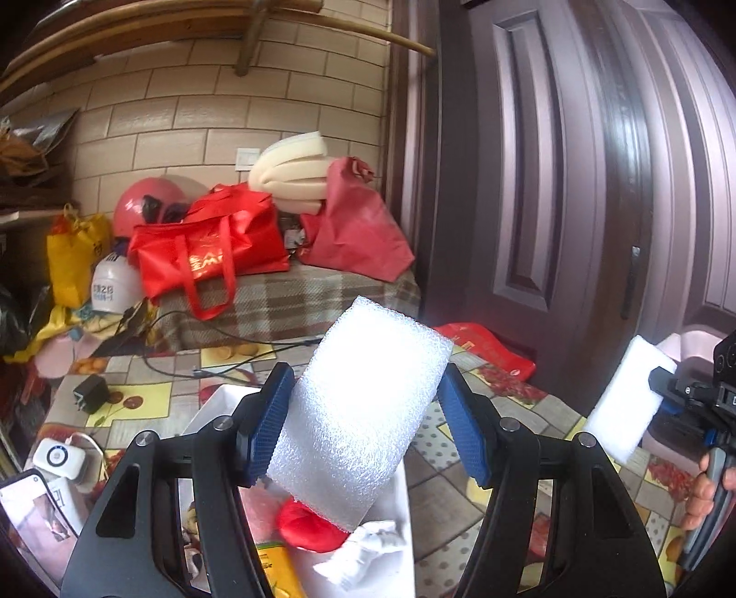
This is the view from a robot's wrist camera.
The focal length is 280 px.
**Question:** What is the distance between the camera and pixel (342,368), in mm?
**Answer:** 112 mm

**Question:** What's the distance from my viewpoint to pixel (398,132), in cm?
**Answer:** 84.6 cm

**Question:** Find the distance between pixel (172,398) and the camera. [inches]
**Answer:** 14.1 in

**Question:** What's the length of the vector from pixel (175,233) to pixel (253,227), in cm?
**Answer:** 19.1 cm

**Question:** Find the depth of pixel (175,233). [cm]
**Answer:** 53.2 cm

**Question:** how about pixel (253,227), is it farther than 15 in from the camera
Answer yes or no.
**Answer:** yes

